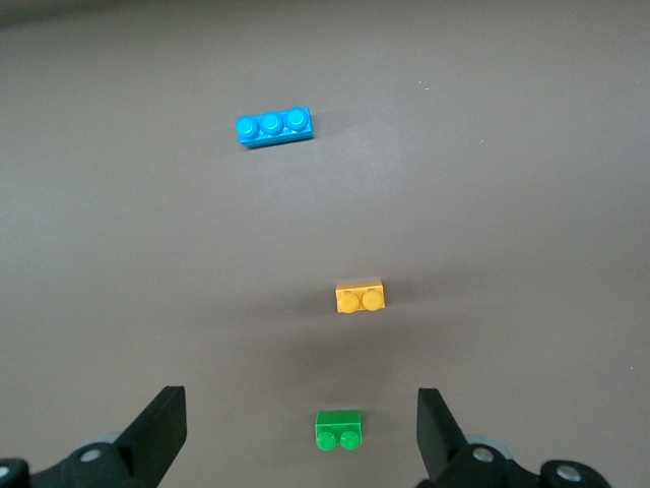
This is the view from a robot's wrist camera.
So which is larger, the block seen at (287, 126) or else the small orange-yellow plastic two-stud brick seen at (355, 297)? The block.
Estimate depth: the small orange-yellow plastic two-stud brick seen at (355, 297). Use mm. 507 mm.
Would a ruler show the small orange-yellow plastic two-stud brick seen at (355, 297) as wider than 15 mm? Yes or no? Yes.
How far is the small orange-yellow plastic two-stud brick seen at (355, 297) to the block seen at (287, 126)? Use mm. 234 mm.
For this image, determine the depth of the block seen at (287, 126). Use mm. 499 mm.
